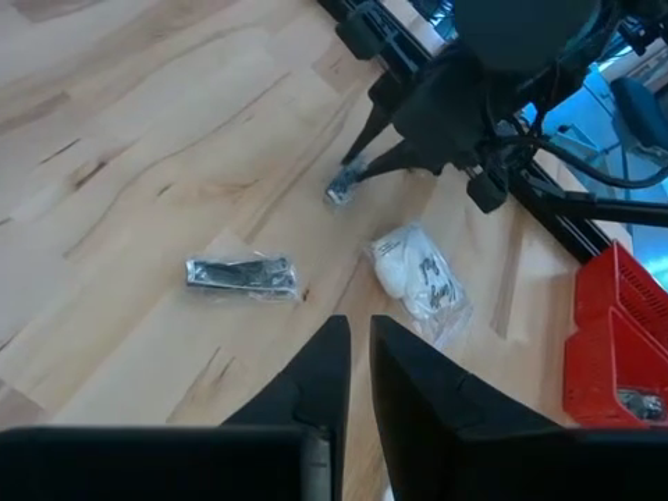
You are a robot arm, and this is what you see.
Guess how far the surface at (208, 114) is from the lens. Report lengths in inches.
13.3 inches
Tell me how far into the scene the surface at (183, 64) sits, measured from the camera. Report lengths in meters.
0.348 meters
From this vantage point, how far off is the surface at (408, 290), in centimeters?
35.0 centimeters
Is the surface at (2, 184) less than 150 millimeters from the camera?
no
